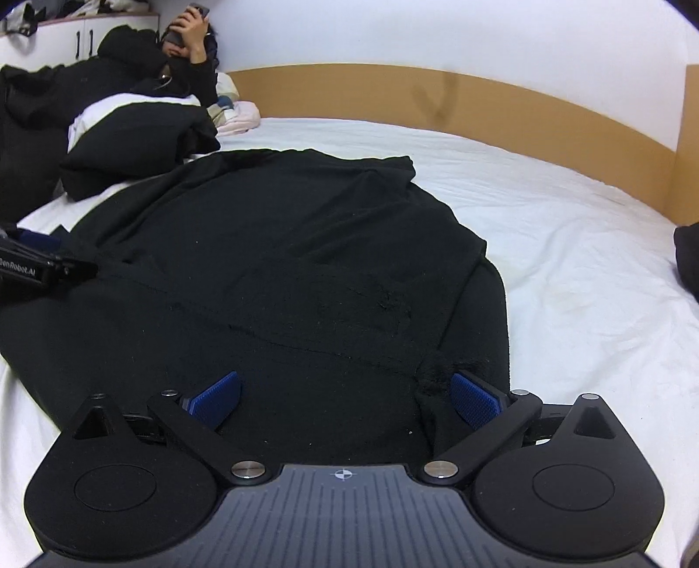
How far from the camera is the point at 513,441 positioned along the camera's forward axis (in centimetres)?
7.5

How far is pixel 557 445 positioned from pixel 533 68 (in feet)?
3.117

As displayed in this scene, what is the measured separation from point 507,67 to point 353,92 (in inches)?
17.74

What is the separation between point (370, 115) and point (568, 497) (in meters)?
0.979

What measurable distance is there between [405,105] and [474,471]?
3.056ft

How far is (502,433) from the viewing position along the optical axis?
2.88 inches

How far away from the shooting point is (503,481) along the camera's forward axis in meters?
0.053

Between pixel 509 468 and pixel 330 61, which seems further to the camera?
pixel 330 61

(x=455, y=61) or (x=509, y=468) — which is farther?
(x=455, y=61)

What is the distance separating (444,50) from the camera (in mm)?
691

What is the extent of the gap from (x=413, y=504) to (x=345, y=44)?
1.130m

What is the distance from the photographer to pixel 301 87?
2.890 ft

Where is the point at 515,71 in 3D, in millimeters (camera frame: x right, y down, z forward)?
(423, -618, 633)

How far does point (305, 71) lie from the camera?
0.850 metres

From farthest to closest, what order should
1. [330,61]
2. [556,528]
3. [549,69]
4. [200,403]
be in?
[330,61] → [549,69] → [200,403] → [556,528]

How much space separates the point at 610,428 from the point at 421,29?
103.2 cm

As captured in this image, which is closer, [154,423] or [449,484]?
[449,484]

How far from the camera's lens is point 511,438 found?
7.3 centimetres

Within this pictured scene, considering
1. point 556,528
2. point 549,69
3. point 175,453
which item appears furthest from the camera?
point 549,69

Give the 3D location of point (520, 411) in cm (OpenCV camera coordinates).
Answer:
(4.7, 3.1, 8.3)

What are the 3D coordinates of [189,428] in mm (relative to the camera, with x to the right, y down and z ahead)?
(-43, 32, 73)

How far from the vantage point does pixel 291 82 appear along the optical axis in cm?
88.6

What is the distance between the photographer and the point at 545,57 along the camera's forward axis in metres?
0.573
